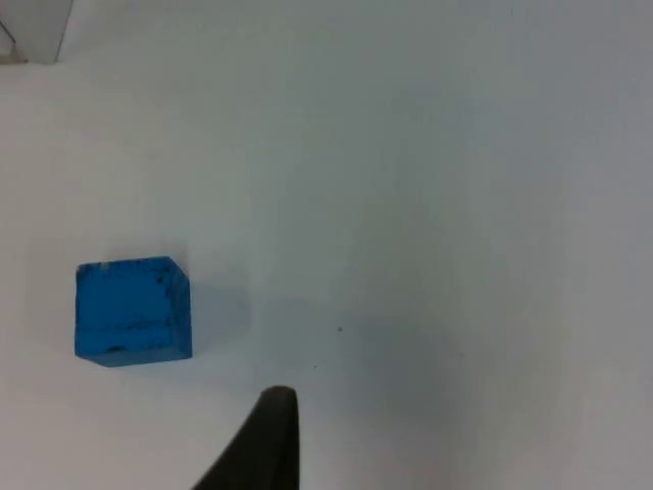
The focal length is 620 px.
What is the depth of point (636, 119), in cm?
42.3
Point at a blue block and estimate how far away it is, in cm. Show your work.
Pixel: (133, 308)
Edges: (75, 314), (189, 309)
Size in the image = sqrt((189 - 75)^2 + (314 - 309)^2) = 114 px
Real size ≈ 6.4 cm
Distance = focal length * real size / size in the image = 620 * 6.4 / 114 = 34.8 cm
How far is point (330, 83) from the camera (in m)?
0.428
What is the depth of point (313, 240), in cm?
39.3
